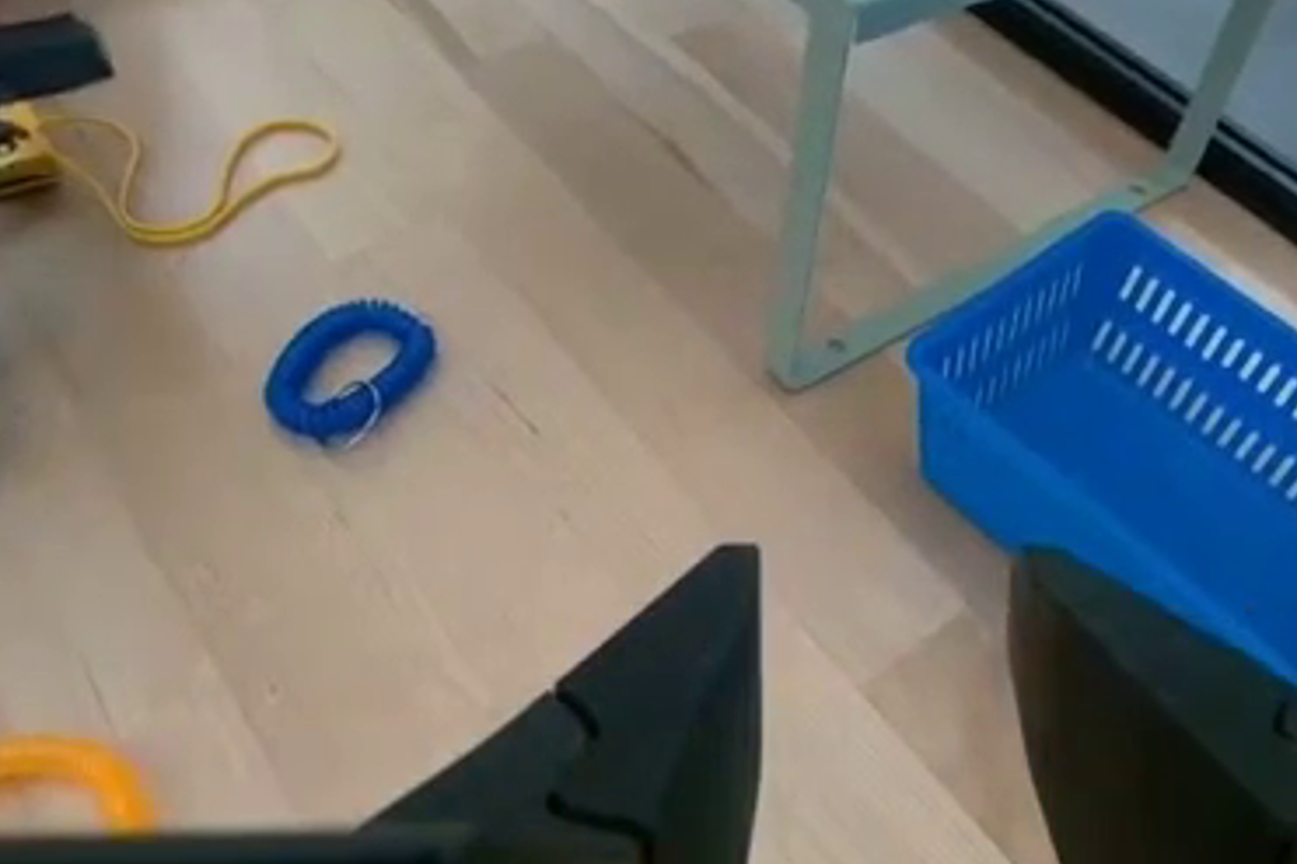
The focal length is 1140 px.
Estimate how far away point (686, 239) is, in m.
0.440
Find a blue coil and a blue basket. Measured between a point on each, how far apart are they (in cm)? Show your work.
Blue coil: pixel (333, 421), depth ≈ 35.9 cm
Blue basket: pixel (1158, 438), depth ≈ 40.0 cm
Offset in the image plane ≈ 27.4 cm
Depth offset = 40.0 - 35.9 = 4.1 cm
Total distance = sqrt(offset in the image plane^2 + depth offset^2) = sqrt(27.4^2 + 4.1^2) = 27.7 cm
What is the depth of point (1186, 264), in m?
0.379
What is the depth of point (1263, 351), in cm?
37.1
